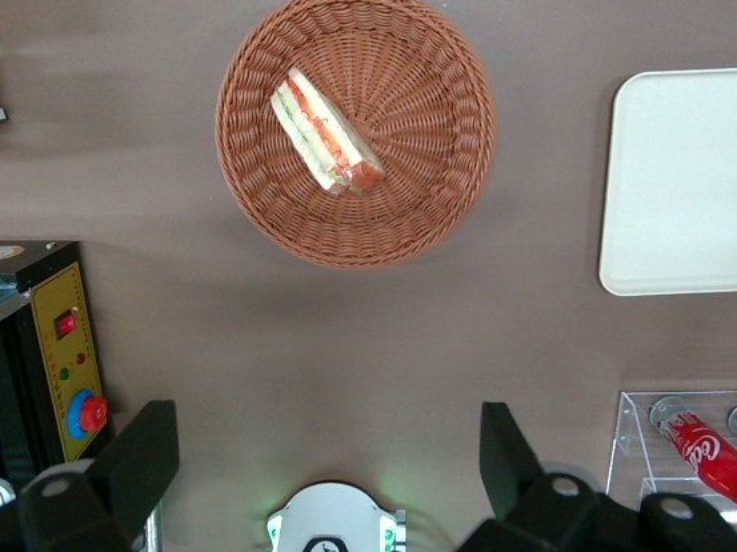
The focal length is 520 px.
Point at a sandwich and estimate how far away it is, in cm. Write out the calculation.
Pixel: (339, 158)
Endpoints: (300, 155), (344, 117)
Apparent size = √((344 − 300)² + (155 − 117)²) = 58 px
Actual size ≈ 5.7 cm
Distance from the camera = focal length × actual size / apparent size = 520 × 5.7 / 58 = 51.1 cm
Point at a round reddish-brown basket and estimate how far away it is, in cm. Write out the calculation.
Pixel: (399, 70)
Endpoints: (216, 126), (493, 126)
Apparent size = 493 − 216 = 277 px
Actual size ≈ 28.9 cm
Distance from the camera = focal length × actual size / apparent size = 520 × 28.9 / 277 = 54.3 cm
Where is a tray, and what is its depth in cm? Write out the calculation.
Pixel: (701, 171)
Endpoints: (697, 71), (697, 292)
Apparent size = 292 − 71 = 221 px
Actual size ≈ 26.6 cm
Distance from the camera = focal length × actual size / apparent size = 520 × 26.6 / 221 = 62.6 cm
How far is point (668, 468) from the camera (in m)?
0.716
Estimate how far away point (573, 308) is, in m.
0.656
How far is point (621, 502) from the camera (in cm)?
74.2
